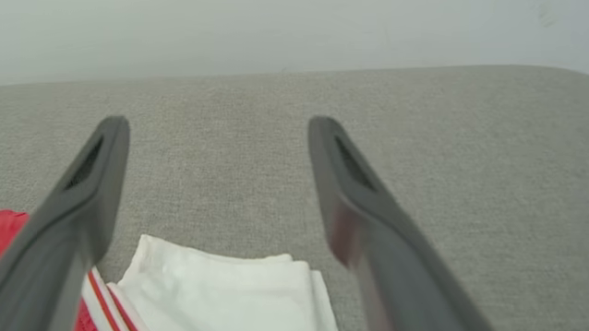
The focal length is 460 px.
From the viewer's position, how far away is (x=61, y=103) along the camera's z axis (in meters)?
0.44

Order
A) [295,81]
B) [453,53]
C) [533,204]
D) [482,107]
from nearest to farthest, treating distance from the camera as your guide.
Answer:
[533,204] < [482,107] < [295,81] < [453,53]

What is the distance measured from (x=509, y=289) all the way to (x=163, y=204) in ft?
0.72

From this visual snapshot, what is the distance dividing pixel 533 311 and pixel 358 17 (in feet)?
1.52

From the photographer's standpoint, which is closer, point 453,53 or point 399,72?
point 399,72

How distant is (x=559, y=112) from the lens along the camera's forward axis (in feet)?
1.43

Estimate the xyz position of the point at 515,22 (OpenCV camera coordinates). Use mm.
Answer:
(303, -200, 659)

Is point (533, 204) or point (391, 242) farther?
point (533, 204)

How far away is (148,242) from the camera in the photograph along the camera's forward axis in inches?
11.05

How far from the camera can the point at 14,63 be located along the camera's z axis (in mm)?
653

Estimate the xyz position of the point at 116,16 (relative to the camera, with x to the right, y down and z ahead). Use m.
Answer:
(-0.262, -0.221, 0.617)

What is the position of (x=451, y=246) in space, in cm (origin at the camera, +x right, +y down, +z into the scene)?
(9.5, 4.9, 30.8)

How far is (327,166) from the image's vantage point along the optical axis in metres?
0.10

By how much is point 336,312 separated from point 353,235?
19.6cm

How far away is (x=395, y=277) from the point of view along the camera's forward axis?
76 mm

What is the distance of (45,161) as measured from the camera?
36.0 centimetres

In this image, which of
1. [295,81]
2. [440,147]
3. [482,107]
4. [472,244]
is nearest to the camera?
[472,244]

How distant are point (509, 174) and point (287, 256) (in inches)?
7.38

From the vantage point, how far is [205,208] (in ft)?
1.05

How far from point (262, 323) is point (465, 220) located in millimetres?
152

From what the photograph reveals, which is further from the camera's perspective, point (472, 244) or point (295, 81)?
point (295, 81)

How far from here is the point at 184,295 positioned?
0.883 ft

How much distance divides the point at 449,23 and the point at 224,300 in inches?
21.22
